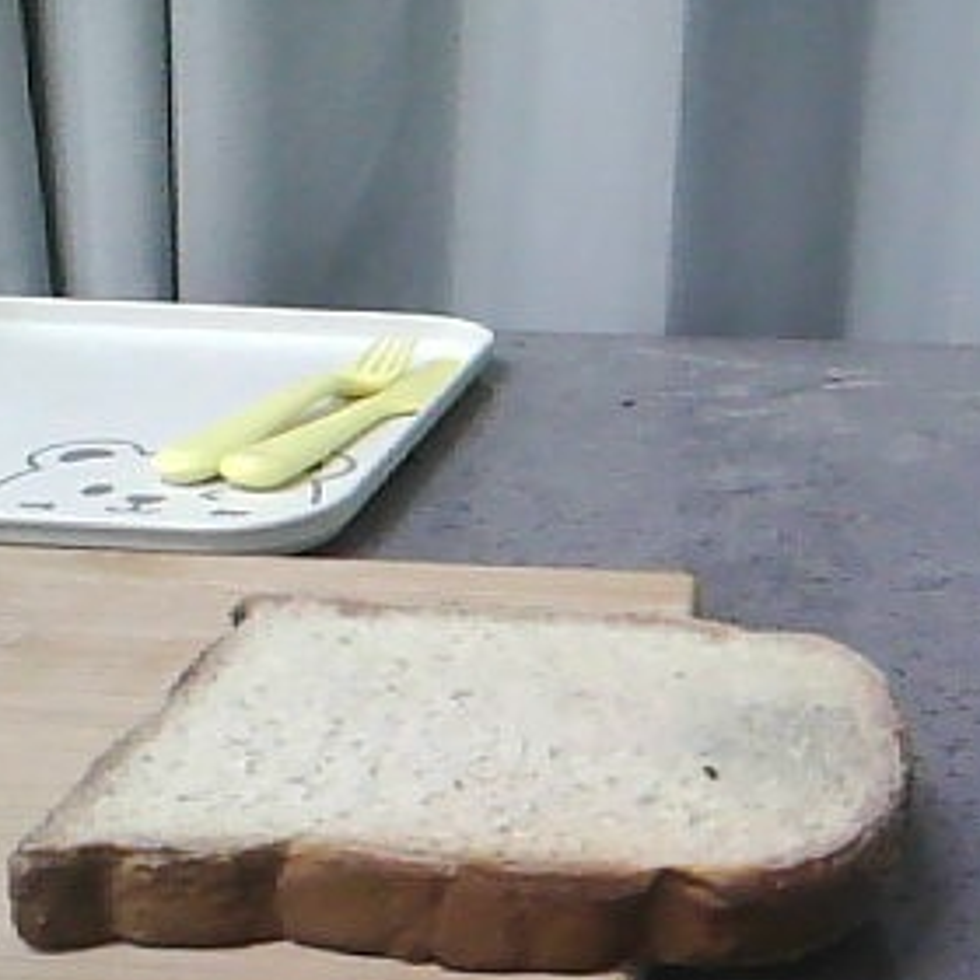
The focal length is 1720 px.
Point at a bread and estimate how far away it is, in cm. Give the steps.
Position in the image: (456, 785)
Edge pixels: (89, 771), (900, 805)
Span in the image = sqrt((900 - 89)^2 + (805 - 771)^2) = 812 px
True span: about 13.7 cm
Depth = focal length * true span / span in the image = 1720 * 13.7 / 812 = 29.0 cm
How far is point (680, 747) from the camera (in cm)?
30.6
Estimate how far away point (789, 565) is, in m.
0.488
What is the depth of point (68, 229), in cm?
77.2
